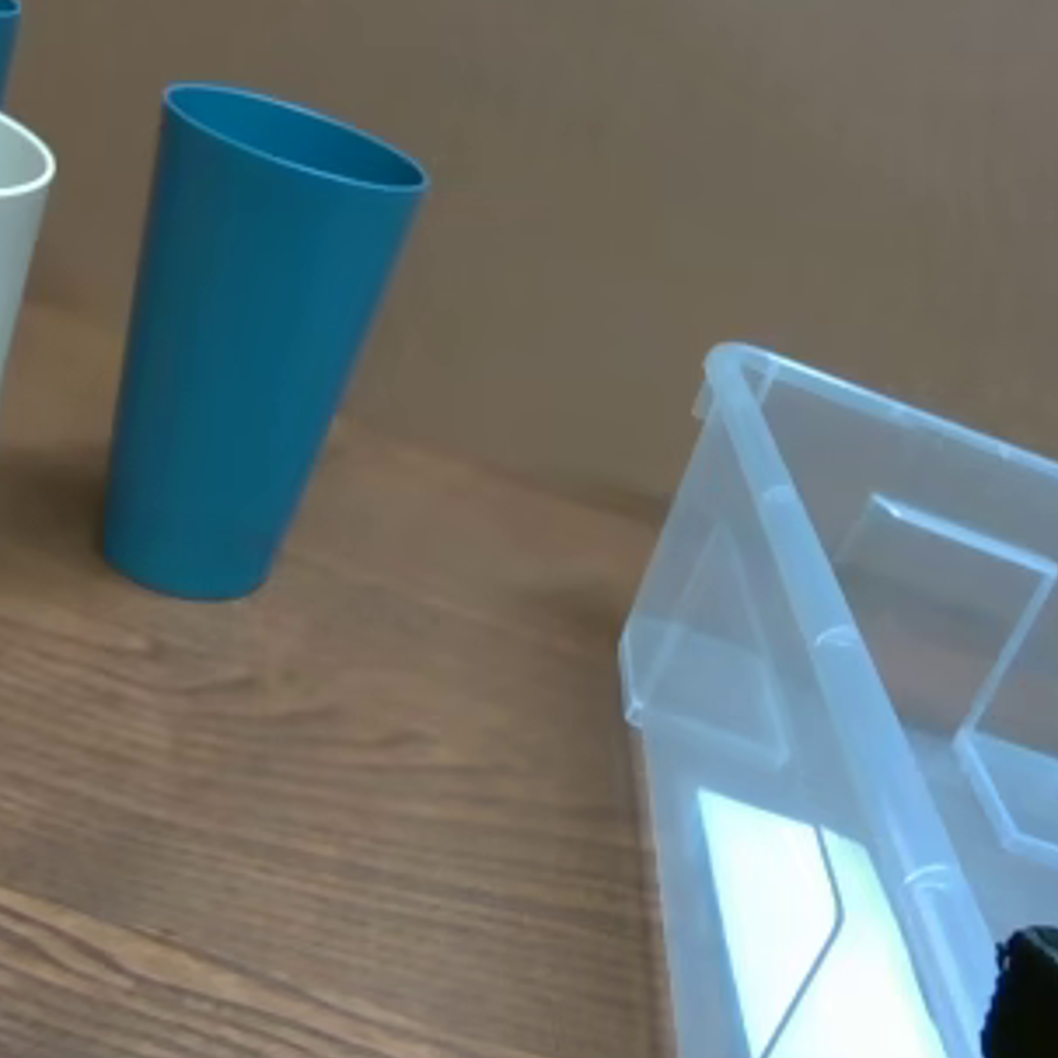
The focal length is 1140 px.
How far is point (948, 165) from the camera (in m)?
0.528
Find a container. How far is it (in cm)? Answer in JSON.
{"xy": [1010, 700], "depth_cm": 51.2}
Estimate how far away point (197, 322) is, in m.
0.363
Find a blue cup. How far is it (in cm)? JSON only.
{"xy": [281, 211], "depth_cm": 34.0}
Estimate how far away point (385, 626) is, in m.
0.450
